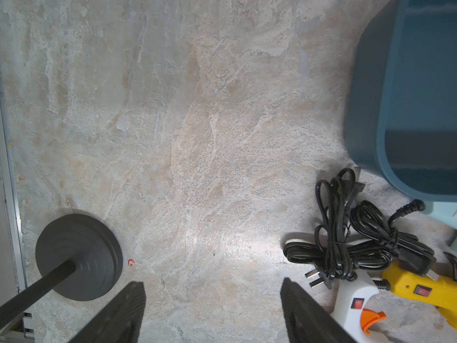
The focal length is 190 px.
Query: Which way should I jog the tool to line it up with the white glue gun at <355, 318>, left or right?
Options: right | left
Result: right
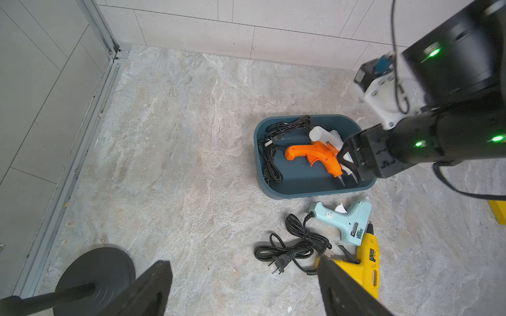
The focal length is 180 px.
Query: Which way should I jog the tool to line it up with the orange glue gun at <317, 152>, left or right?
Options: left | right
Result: right
